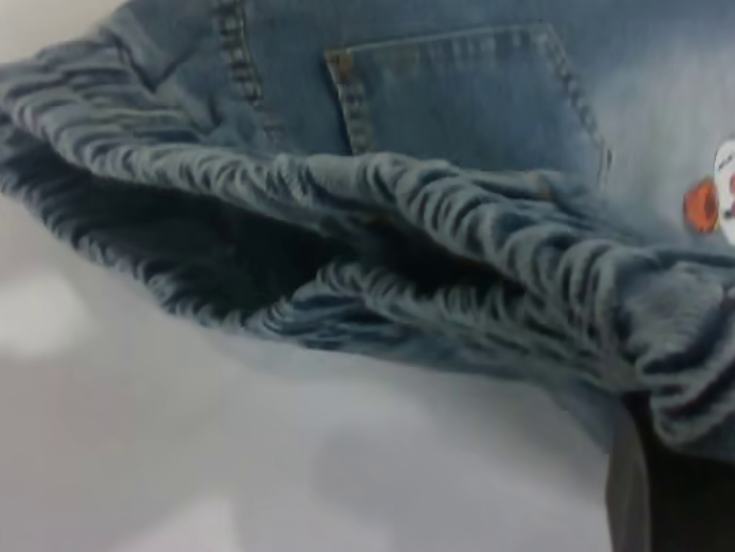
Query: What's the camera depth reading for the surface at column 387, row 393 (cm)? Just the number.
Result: 35.0
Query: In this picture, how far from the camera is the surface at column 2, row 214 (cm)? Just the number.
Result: 28.0
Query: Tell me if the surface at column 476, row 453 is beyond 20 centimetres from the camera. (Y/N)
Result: Y
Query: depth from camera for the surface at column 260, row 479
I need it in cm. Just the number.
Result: 32.2
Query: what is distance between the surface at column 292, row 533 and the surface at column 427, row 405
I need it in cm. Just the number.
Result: 7.7
